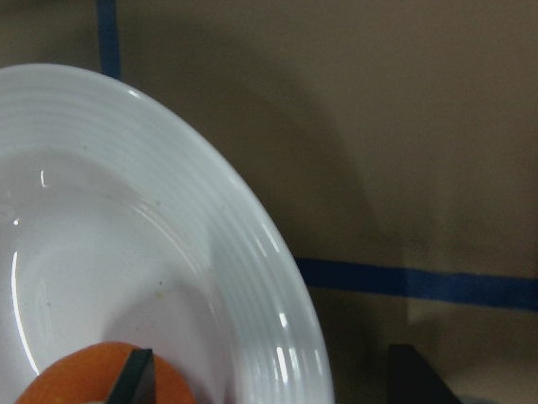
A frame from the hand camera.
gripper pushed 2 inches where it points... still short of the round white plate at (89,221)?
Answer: no
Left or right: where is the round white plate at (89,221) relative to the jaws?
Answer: Left, that's it.
